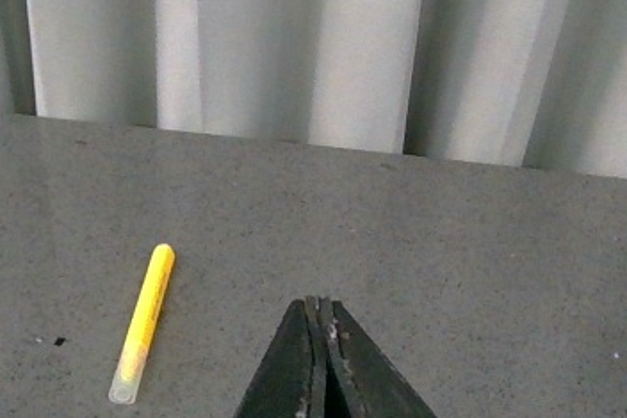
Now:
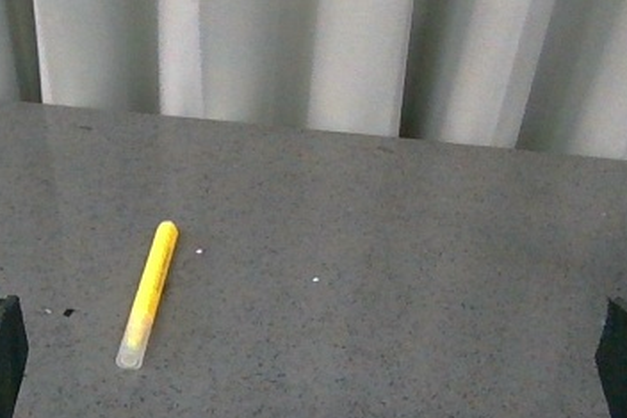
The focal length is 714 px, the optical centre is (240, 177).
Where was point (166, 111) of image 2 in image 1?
[164, 125]
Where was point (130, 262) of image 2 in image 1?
[125, 287]
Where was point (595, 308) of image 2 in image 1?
[607, 340]
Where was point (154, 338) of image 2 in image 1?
[148, 371]
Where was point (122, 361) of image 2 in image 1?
[114, 396]
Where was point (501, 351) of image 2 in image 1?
[510, 386]
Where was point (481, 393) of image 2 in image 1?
out of view
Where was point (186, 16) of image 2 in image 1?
[184, 28]
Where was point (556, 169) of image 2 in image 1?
[565, 188]
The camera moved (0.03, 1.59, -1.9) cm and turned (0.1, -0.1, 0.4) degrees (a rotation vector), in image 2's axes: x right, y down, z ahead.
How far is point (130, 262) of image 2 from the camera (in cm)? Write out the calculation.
Same point in image 1: (125, 287)
Lens distortion: small
With the camera's turn undone = (125, 287) rotated by (-0.1, 0.1, -0.4) degrees = (127, 289)
Shift in y = 289 - 262 = 27 px
Pixels from centre = 289 - 177 = 112 px
Depth = (focal length * move down - pixels from centre * move ahead) / shift = (714 * 1.59 - 112 * (-1.9)) / 27 = (1135.26 - (-212.8)) / 27 = 1348.06 / 27 = 49.9 cm
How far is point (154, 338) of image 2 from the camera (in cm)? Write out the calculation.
Same point in image 1: (148, 371)
Lens distortion: small
With the camera's turn undone = (148, 371) rotated by (-0.1, 0.1, -0.4) degrees = (151, 373)
Shift in y = 373 - 338 = 35 px
Pixels from centre = 373 - 177 = 196 px
Depth = (focal length * move down - pixels from centre * move ahead) / shift = (714 * 1.59 - 196 * (-1.9)) / 35 = (1135.26 - (-372.4)) / 35 = 1507.66 / 35 = 43.1 cm
